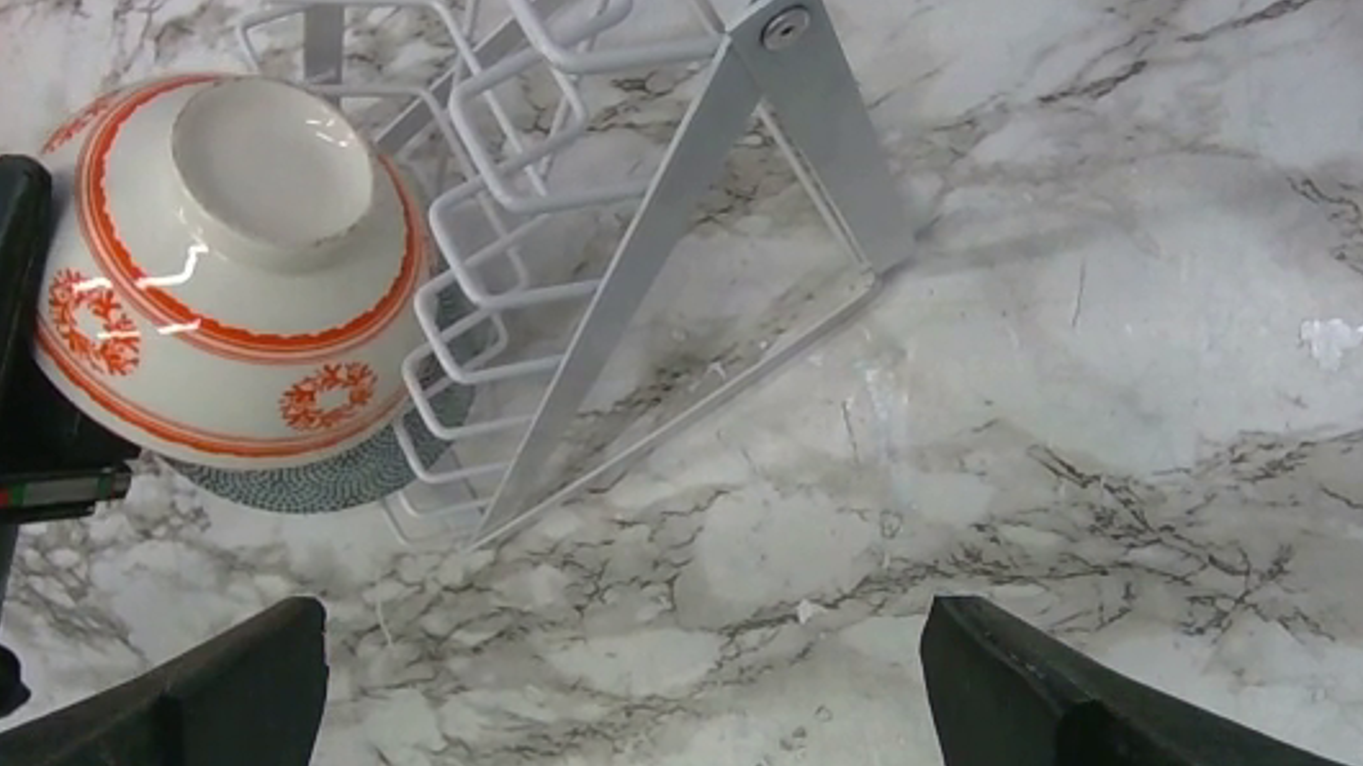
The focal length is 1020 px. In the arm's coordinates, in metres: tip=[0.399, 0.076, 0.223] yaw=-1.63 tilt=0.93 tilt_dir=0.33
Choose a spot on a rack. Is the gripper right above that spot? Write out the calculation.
Rack: pixel (595, 57)
Spot straight below the gripper: (928, 514)
Gap right in the picture ≈ -0.002 m
Gap up in the picture ≈ 0.080 m
Picture right, in the arm's axes = (cos(yaw), sin(yaw)) = (cos(-1.63), sin(-1.63)) = (-0.059, -0.998)
Picture up, in the arm's axes = (-sin(yaw), cos(yaw)) = (0.998, -0.059)
Move = gap right * picture right + gap up * picture up = -0.002 * (-0.059, -0.998) + 0.080 * (0.998, -0.059) = (0.080, -0.003) m
Goal = tip + move = (0.399, 0.076) + (0.080, -0.003) = (0.479, 0.073) m
Distance to move = sqrt(0.080^2 + (-0.003)^2) = 0.080 m
Lined up (within 0.02 m)? 0.080 >= 0.02, so no
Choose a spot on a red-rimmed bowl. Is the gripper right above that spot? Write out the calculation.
Red-rimmed bowl: pixel (235, 271)
Spot straight below the gripper: (928, 514)
Gap right in the picture ≈ -0.123 m
Gap up in the picture ≈ 0.066 m
Picture right, in the arm's axes = (cos(yaw), sin(yaw)) = (cos(-1.63), sin(-1.63)) = (-0.059, -0.998)
Picture up, in the arm's axes = (-sin(yaw), cos(yaw)) = (0.998, -0.059)
Move = gap right * picture right + gap up * picture up = -0.123 * (-0.059, -0.998) + 0.066 * (0.998, -0.059) = (0.073, 0.119) m
Goal = tip + move = (0.399, 0.076) + (0.073, 0.119) = (0.472, 0.195) m
Distance to move = sqrt(0.073^2 + 0.119^2) = 0.140 m
Lined up (within 0.02 m)? 0.140 >= 0.02, so no
